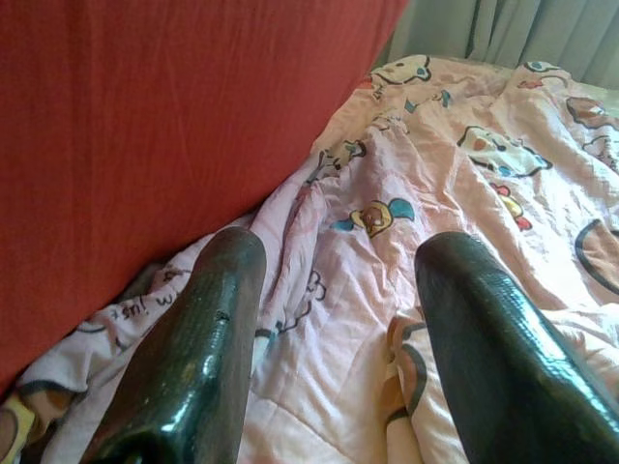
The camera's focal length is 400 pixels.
### Does the gap between the lens and the spot at pixel x=87, y=432 exceed 20 cm?
Yes.

### Does the gap between the lens and the spot at pixel x=582, y=285 exceed 33 cm?
Yes.

### Does the gap between the lens and the spot at pixel x=293, y=72 exceed 30 cm?
Yes.

### Does the gap between the lens and the spot at pixel x=246, y=362 exceed 3 cm?
Yes.

### Does the gap between the lens and the spot at pixel x=450, y=215 exceed 100 cm?
No.

### Does the gap between the lens and the spot at pixel x=383, y=313 exceed 20 cm?
Yes.

### What's the distance from my viewpoint to the spot at pixel x=101, y=340 (centimeters)?
36.3 cm.

### What is the distance between the spot at pixel x=383, y=313 and the spot at pixel x=87, y=432, measured point to point (centimeters)?
33.6 cm.

